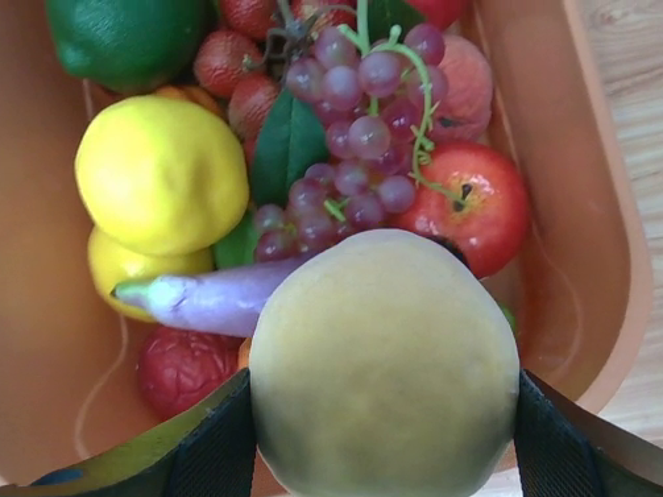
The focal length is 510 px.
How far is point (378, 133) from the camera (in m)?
0.222
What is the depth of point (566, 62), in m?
0.200
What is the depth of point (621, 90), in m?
0.354
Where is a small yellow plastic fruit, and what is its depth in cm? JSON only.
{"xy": [160, 168], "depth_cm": 20.9}
